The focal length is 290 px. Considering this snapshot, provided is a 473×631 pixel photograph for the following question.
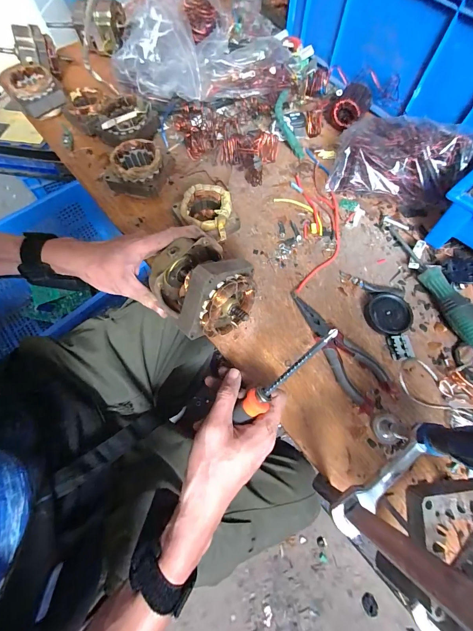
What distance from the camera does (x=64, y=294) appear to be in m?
1.036

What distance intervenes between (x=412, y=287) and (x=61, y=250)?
1.466 ft

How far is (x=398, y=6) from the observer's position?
0.392 m

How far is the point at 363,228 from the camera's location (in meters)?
0.424

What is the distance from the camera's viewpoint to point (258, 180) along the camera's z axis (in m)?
0.452

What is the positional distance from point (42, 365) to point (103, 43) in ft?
2.122

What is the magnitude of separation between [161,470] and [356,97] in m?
0.684

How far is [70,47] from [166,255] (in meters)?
0.700

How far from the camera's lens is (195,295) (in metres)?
0.285

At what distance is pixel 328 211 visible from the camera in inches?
17.09

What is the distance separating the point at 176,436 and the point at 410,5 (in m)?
0.735

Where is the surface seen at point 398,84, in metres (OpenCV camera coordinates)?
(0.263, -0.376, 0.442)

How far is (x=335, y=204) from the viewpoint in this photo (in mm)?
438

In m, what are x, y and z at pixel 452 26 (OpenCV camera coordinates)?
(0.291, -0.391, 0.360)

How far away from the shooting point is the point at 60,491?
37.2cm

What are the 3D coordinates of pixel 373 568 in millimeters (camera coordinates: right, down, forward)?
(374, 681, 861)

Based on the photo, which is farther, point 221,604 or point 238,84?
point 221,604

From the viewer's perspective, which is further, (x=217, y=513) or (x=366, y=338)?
(x=366, y=338)

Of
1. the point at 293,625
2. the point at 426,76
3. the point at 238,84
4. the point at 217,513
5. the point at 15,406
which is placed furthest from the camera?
the point at 293,625

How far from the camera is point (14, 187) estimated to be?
59.87 inches

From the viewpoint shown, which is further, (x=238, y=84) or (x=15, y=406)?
(x=238, y=84)

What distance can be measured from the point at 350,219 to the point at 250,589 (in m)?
0.969

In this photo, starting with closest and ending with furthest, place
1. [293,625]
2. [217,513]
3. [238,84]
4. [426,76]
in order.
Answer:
[217,513]
[426,76]
[238,84]
[293,625]
